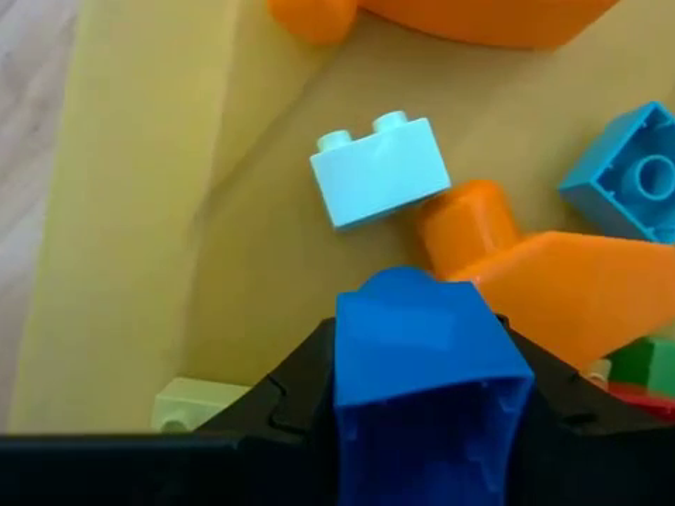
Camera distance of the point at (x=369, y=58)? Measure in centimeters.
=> 15.2 cm
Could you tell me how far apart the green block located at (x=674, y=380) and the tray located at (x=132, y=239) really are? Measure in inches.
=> 6.6 in
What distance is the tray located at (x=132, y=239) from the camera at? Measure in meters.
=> 0.150 m
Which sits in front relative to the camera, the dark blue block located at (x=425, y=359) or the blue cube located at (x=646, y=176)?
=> the dark blue block
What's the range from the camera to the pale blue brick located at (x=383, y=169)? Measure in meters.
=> 0.118 m
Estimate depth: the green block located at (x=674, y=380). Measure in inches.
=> 4.7 in
